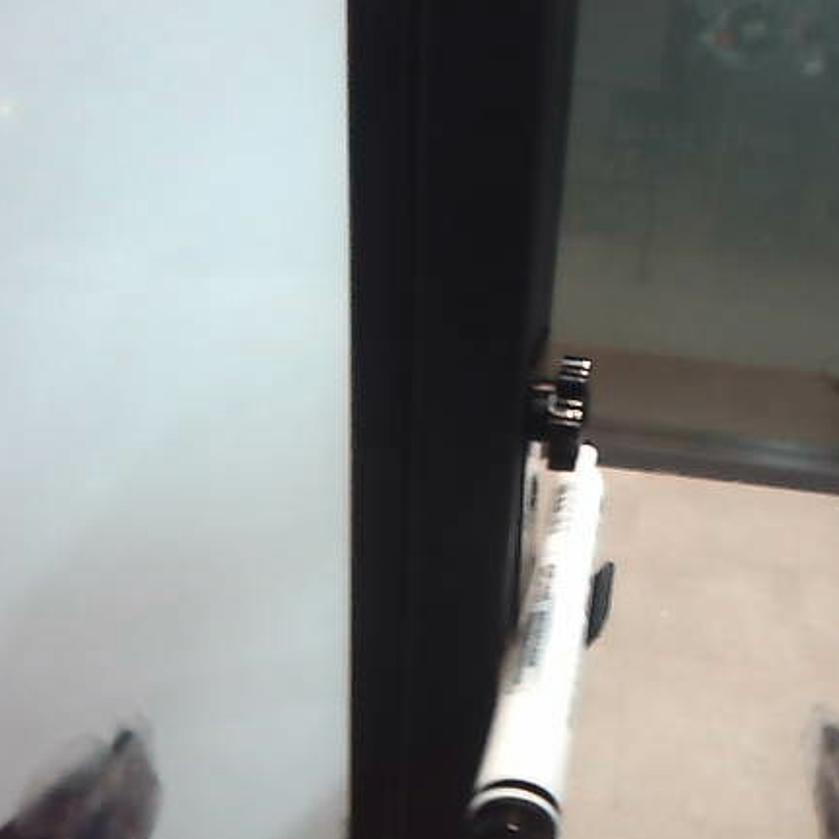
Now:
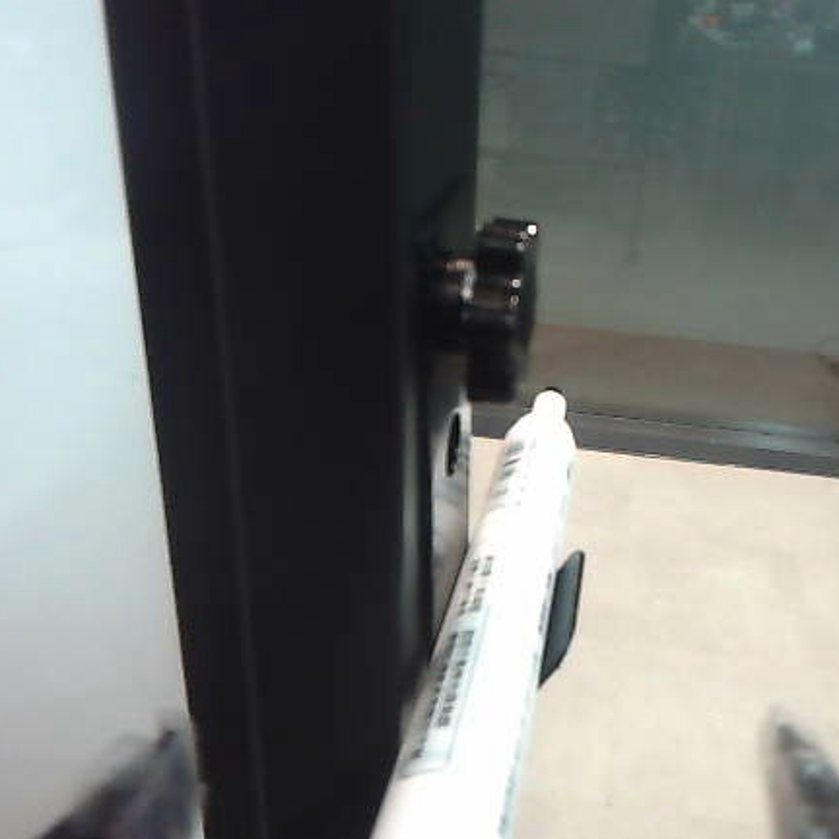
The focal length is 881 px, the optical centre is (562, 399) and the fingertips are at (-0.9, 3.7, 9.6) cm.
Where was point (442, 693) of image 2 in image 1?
[528, 648]
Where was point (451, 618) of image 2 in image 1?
[528, 603]
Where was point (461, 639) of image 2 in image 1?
[537, 617]
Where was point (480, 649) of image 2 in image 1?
[551, 624]
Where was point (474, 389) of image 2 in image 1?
[552, 464]
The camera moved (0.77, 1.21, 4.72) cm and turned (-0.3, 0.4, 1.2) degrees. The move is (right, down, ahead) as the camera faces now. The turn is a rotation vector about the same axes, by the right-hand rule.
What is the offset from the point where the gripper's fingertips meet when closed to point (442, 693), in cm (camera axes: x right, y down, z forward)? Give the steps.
In image 1: (528, 648)
Lens distortion: small
With the camera's turn undone = (528, 648) rotated by (0.3, -0.4, -1.2) degrees = (527, 644)
Disparity in x = 527 - 442 = 85 px
Pixels from centre = 527 - 562 = -35 px
Depth = (focal length × move right - pixels from centre × move ahead) / disparity = (881 × 0.77 - (-35) × 4.72) / 85 = (678.37 - (-165.2)) / 85 = 843.57 / 85 = 9.9 cm
Right of the camera = (x - centre x) × depth / focal length = (442 - 562) × 9.9 / 881 = -1.3 cm
Down from the camera = (y - centre y) × depth / focal length = (693 - 399) × 9.9 / 881 = 3.3 cm
Offset = (right, down, depth) - fingertips = (-1.3, 3.3, 9.9) - (-0.9, 3.7, 9.6) = (-0.4, -0.4, 0.3) cm
Would closing now pinch that exact spot? yes
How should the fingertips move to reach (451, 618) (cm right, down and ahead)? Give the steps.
In image 1: (528, 603)
Lens distortion: small
With the camera's turn undone = (528, 603) rotated by (0.3, -0.4, -1.2) degrees = (526, 599)
Disparity in x = 526 - 451 = 75 px
Pixels from centre = 526 - 562 = -36 px
Depth = (focal length × move right - pixels from centre × move ahead) / disparity = (881 × 0.77 - (-36) × 4.72) / 75 = (678.37 - (-169.92)) / 75 = 848.29 / 75 = 11.3 cm
Right of the camera = (x - centre x) × depth / focal length = (451 - 562) × 11.3 / 881 = -1.4 cm
Down from the camera = (y - centre y) × depth / focal length = (618 - 399) × 11.3 / 881 = 2.8 cm
Offset = (right, down, depth) - fingertips = (-1.4, 2.8, 11.3) - (-0.9, 3.7, 9.6) = (-0.5, -0.9, 1.7) cm
Would closing now pinch that exact spot? no
